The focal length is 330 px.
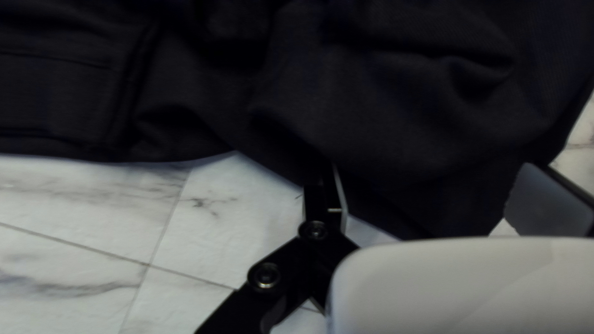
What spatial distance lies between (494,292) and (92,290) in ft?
0.578

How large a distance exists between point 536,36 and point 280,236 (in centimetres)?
14.9

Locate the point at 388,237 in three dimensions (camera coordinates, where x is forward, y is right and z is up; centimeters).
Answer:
(20.3, 6.1, -4.3)

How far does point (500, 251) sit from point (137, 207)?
0.151 metres

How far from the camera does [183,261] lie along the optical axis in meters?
0.174

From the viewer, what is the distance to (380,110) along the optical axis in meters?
0.125

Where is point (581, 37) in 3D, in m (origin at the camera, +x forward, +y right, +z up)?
(0.129, 0.115, 0.052)

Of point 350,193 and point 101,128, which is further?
point 350,193

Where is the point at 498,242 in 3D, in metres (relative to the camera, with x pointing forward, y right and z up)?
(0.077, 0.049, -0.018)

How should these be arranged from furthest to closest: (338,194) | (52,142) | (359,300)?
1. (52,142)
2. (338,194)
3. (359,300)

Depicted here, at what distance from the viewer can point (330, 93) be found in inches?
4.88

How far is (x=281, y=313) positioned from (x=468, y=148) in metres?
0.095

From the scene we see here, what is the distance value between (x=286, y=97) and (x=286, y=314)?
3.04 inches

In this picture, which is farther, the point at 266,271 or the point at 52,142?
the point at 52,142

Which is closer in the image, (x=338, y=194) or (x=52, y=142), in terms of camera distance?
(x=338, y=194)

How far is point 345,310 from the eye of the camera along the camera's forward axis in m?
0.065

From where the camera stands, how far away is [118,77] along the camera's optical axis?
12.5 cm

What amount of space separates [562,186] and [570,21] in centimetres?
6.6

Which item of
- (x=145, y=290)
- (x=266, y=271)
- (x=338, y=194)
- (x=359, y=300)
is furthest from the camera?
(x=145, y=290)

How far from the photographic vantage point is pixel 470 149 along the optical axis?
0.424 ft

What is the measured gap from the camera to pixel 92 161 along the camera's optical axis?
152 millimetres

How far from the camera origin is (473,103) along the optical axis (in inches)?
5.00

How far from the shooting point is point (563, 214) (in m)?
0.118
